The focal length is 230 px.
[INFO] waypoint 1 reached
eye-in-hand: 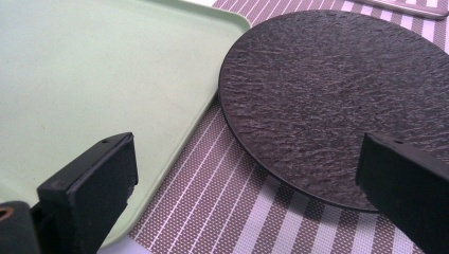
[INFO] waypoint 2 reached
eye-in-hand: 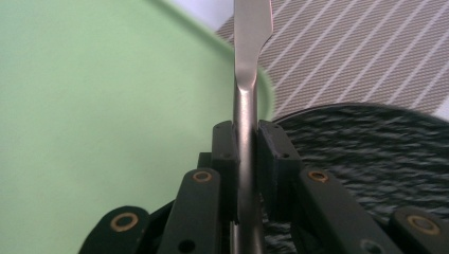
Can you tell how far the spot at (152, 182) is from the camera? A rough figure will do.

16cm.

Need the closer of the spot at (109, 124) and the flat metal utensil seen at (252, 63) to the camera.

The flat metal utensil seen at (252, 63).

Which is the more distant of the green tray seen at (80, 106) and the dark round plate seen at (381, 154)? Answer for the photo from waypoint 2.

The green tray.

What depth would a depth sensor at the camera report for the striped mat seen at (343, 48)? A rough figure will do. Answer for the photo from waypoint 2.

16cm.

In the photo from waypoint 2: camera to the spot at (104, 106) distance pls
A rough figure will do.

17cm.

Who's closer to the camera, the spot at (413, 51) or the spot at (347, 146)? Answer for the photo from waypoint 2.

The spot at (347, 146).

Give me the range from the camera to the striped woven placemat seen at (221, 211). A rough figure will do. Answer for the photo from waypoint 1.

17cm.

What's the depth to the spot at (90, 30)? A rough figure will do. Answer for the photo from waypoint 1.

28cm.

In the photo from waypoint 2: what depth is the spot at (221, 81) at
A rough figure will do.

16cm.

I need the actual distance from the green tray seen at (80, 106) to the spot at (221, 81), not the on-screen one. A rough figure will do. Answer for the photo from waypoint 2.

11cm.

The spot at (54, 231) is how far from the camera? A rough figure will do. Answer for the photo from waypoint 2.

15cm.

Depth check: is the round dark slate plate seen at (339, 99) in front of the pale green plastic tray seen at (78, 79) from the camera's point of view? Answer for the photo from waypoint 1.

Yes.

